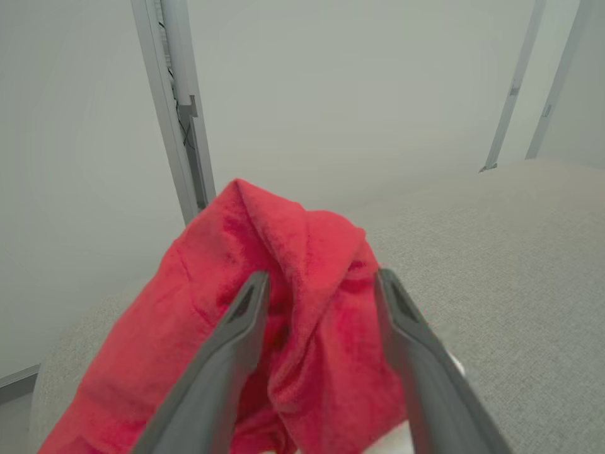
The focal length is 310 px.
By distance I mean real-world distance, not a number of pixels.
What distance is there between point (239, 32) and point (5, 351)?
2.221ft

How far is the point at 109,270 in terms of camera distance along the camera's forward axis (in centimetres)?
57.5

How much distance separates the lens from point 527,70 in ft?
2.942

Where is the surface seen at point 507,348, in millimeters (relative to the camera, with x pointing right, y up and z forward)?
(159, -94, 223)

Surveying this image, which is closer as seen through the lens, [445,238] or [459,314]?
[459,314]

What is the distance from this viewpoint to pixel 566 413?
176 mm

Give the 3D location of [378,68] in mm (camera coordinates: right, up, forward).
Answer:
(165, 341, 683)

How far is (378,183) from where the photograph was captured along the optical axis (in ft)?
2.774

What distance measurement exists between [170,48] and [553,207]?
61.5cm

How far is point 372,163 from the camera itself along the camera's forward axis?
31.52 inches

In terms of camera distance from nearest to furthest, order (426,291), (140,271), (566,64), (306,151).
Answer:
(426,291)
(140,271)
(306,151)
(566,64)

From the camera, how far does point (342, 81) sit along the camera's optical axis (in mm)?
658

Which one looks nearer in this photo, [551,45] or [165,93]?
[165,93]

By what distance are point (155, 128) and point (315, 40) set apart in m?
0.326

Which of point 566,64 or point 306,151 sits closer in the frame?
point 306,151

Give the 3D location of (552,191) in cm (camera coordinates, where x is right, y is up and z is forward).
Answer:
(40.9, 5.9, 48.3)

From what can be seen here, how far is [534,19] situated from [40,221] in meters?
1.231

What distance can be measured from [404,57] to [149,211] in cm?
62.6

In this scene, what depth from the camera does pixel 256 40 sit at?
0.543 m

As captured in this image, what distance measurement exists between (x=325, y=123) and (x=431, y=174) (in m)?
0.435

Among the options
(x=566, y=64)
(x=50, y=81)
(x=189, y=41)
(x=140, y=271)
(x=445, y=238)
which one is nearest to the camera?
(x=445, y=238)

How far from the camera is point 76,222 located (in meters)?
0.516

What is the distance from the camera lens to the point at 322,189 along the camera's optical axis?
759mm
